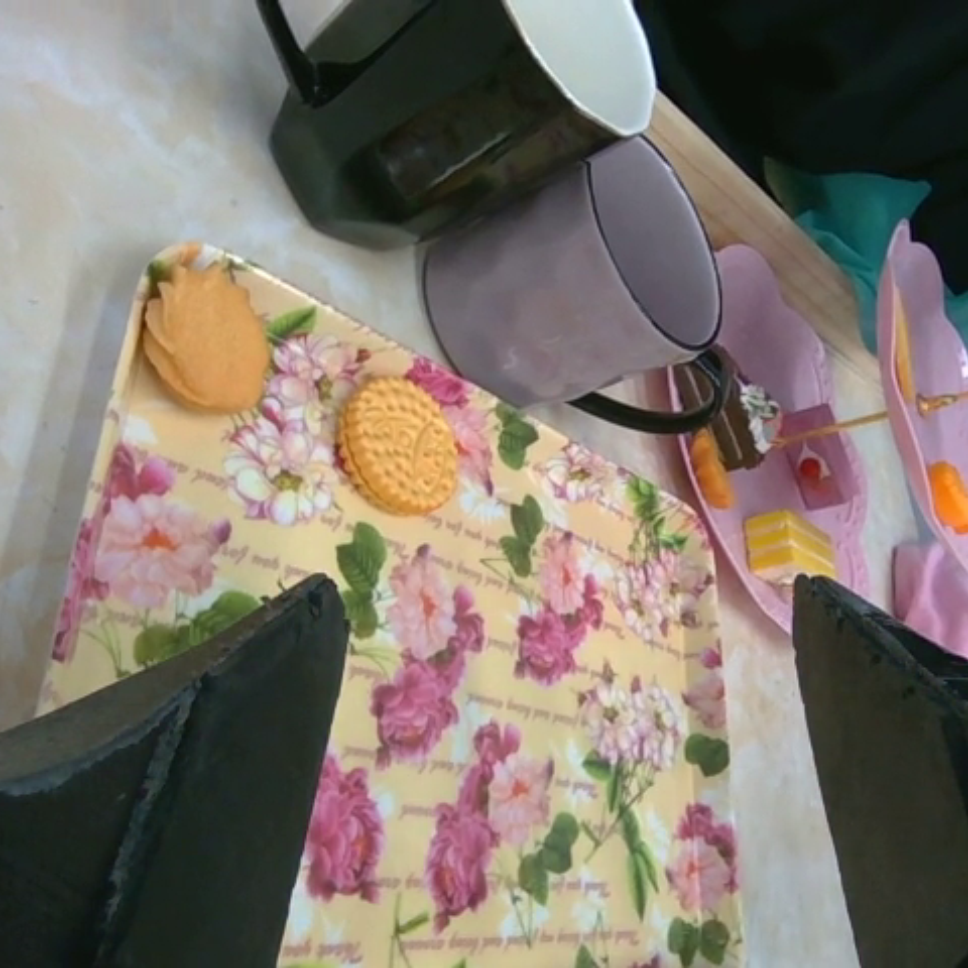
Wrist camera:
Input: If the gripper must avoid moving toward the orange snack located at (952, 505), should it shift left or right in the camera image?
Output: left
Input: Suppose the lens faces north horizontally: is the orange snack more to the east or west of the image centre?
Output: east
